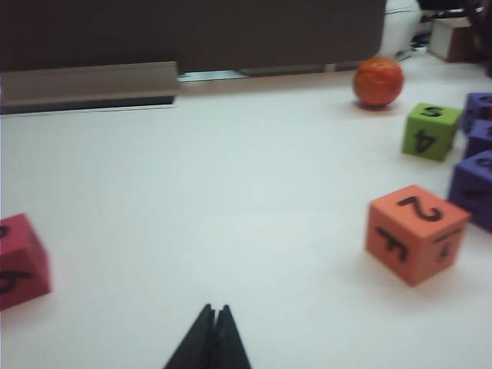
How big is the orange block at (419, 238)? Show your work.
Actual size ≈ 7.8 cm
Edges: (368, 210), (456, 258)
Size in pixels = sqrt((456 - 368)^2 + (258 - 210)^2) = 100 px
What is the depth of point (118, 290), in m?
0.285
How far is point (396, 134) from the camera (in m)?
0.489
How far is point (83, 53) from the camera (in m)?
0.710
